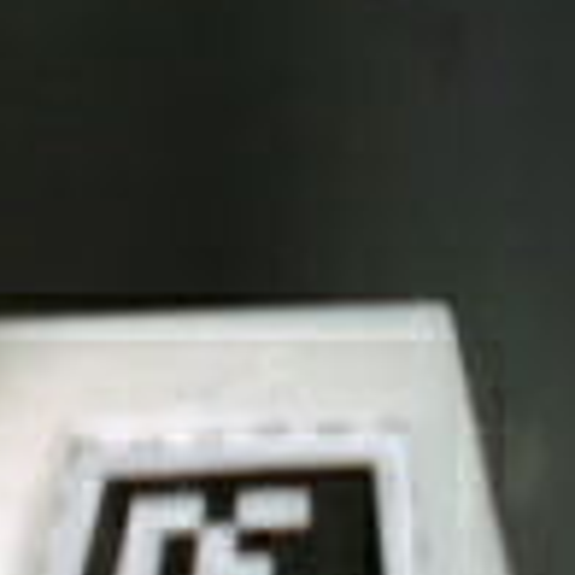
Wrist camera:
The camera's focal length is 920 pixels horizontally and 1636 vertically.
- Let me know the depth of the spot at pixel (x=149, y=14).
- Roughly 128 mm.
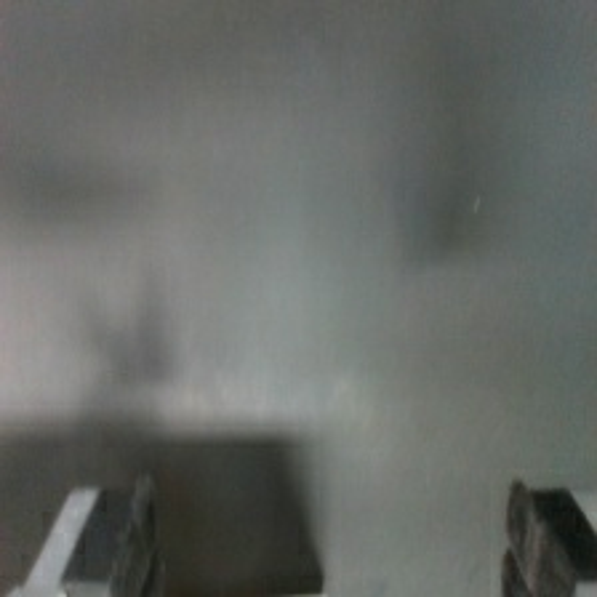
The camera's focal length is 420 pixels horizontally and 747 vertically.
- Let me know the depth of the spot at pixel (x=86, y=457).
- Roughly 95 mm.
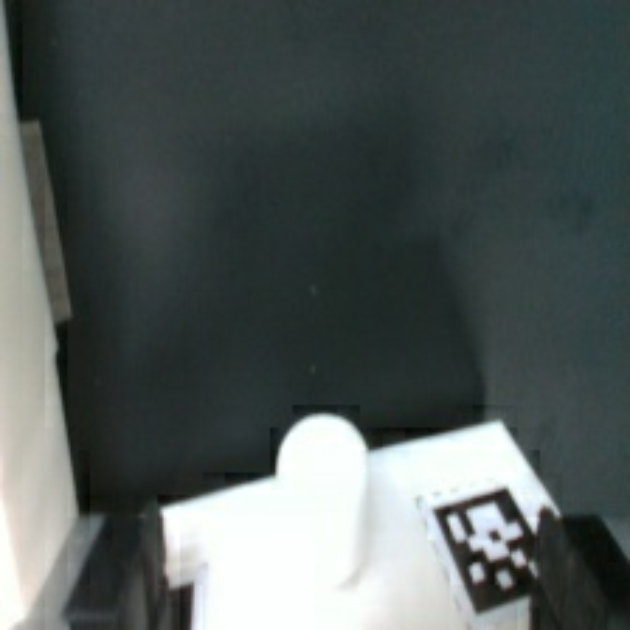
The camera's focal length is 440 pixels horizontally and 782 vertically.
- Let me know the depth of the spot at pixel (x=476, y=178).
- Roughly 113 mm.
